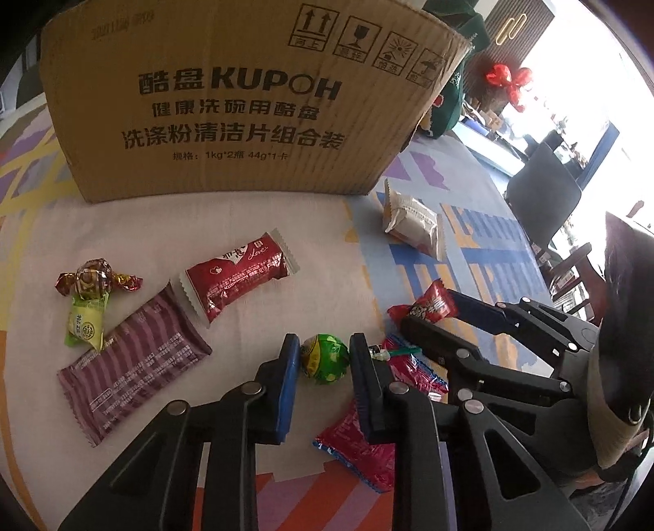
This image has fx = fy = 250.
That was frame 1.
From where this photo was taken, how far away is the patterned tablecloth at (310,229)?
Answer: The patterned tablecloth at (310,229) has a depth from the camera of 17.0 centimetres.
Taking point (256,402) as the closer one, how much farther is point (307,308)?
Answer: How much farther point (307,308) is than point (256,402) from the camera: 7.0 centimetres.
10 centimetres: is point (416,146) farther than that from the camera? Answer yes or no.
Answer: Yes.
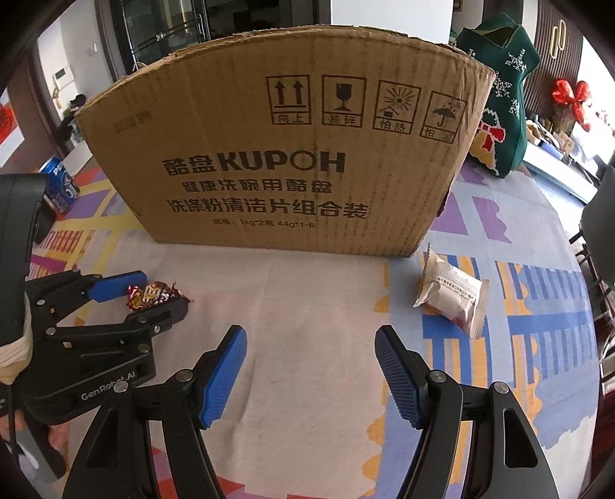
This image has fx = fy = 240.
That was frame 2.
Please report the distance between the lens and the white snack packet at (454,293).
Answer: The white snack packet at (454,293) is at a depth of 13.5 centimetres.
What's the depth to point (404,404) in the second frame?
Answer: The depth of point (404,404) in the second frame is 7.3 centimetres.
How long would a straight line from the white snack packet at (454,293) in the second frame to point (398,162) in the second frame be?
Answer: As the crow flies, the white snack packet at (454,293) in the second frame to point (398,162) in the second frame is 9.2 centimetres.
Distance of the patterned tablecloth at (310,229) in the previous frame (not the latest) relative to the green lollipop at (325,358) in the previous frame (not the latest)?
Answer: The straight-line distance between the green lollipop at (325,358) in the previous frame (not the latest) and the patterned tablecloth at (310,229) in the previous frame (not the latest) is 9.2 centimetres.
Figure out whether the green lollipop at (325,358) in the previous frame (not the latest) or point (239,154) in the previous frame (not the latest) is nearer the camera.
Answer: Weighing point (239,154) in the previous frame (not the latest) against the green lollipop at (325,358) in the previous frame (not the latest) for camera distance, the nearer is the green lollipop at (325,358) in the previous frame (not the latest).
